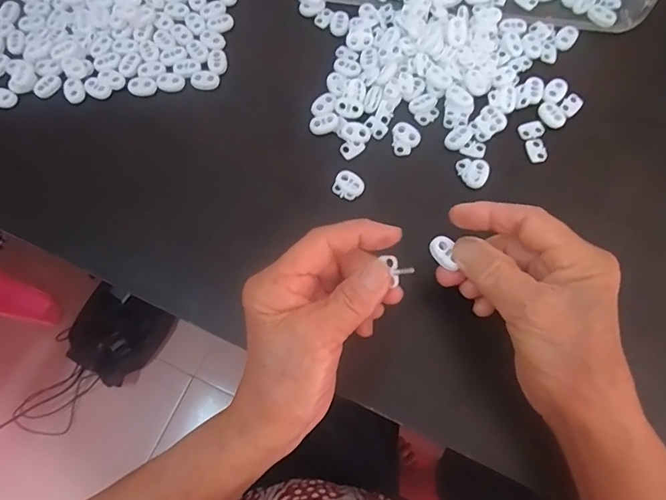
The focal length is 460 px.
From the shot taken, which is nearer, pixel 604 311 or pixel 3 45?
pixel 604 311

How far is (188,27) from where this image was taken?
390 mm

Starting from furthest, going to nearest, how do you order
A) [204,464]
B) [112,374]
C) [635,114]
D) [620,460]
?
1. [112,374]
2. [635,114]
3. [204,464]
4. [620,460]

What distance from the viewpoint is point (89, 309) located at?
1049 mm

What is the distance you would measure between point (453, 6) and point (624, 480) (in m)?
0.354

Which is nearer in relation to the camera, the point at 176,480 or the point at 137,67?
the point at 176,480

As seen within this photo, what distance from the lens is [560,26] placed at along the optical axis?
381 mm

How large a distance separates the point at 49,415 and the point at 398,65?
3.453 ft

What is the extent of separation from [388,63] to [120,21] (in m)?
0.226

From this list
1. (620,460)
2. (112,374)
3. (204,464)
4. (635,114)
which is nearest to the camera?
(620,460)

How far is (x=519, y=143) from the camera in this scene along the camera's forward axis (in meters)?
0.351

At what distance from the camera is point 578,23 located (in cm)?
38.1

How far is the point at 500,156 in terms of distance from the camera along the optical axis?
0.348 m

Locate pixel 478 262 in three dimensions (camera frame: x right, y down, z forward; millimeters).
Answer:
(82, 7, 259)

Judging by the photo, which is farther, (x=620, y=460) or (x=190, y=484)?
(x=190, y=484)

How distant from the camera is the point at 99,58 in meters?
0.380

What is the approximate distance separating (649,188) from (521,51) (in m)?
0.146

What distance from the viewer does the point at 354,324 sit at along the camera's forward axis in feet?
0.806

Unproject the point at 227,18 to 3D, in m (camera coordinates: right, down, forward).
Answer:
(-0.090, -0.198, 0.395)

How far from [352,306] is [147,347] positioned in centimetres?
91.3

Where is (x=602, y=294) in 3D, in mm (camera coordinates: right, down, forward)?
(133, 22, 228)

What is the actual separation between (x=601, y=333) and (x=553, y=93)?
218mm

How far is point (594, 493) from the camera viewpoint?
0.757 feet
